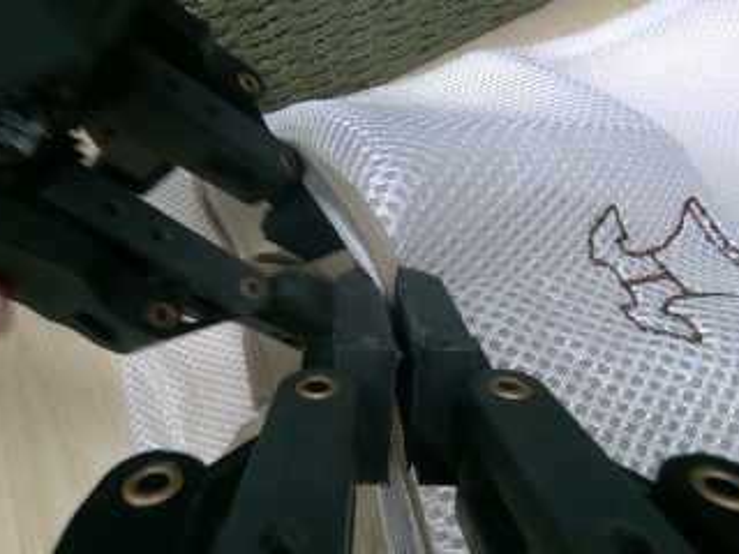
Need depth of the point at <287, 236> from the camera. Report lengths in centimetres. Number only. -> 14.1
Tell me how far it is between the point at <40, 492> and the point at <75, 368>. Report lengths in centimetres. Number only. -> 5.7
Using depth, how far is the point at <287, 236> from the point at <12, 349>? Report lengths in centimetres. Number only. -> 19.8
